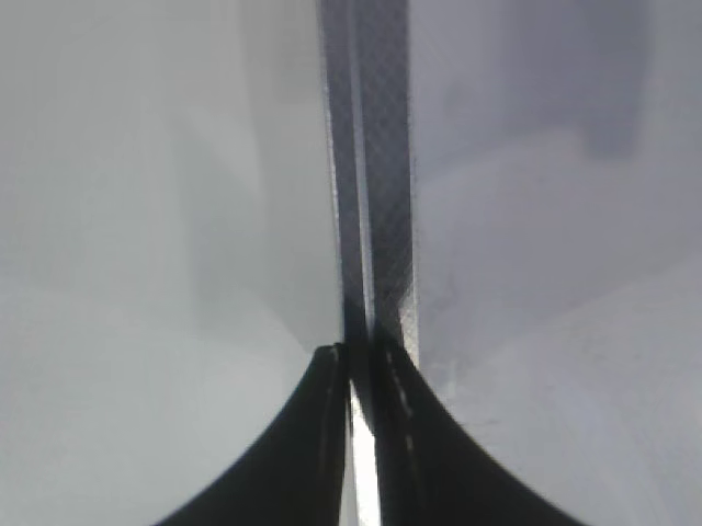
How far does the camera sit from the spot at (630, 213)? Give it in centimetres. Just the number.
11.9
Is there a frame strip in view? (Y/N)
Y
